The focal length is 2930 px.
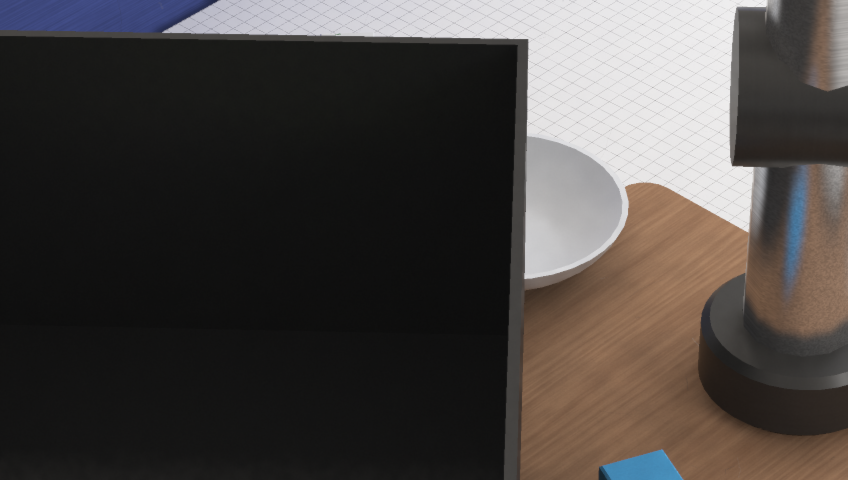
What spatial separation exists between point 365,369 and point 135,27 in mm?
311

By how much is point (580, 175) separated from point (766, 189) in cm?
19.6

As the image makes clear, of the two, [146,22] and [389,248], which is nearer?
[389,248]

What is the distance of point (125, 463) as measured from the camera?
1.331m

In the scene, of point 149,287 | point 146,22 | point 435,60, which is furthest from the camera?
point 146,22

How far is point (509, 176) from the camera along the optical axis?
1.344 metres

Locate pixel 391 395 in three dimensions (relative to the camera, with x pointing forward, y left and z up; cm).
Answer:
(136.7, 1.5, -7.3)

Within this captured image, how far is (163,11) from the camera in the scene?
1614 millimetres

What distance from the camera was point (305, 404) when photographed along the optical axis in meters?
1.363

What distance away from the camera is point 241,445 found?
1340mm

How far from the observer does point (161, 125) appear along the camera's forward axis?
4.379ft

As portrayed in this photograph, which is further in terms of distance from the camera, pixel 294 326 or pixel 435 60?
pixel 294 326

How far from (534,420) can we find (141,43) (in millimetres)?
251

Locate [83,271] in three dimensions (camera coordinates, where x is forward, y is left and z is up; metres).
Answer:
(1.389, 0.161, -0.015)

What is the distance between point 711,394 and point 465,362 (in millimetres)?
117

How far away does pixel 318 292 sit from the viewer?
1390 mm

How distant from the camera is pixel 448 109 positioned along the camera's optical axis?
1.322m

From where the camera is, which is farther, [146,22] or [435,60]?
[146,22]

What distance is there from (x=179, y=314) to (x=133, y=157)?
0.308 feet

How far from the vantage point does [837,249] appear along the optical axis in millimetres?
1302

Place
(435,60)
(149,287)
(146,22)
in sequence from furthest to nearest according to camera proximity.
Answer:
(146,22)
(149,287)
(435,60)

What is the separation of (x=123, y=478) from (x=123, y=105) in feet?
0.554

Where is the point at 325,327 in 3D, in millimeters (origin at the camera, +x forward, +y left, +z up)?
(1403, 47, -42)
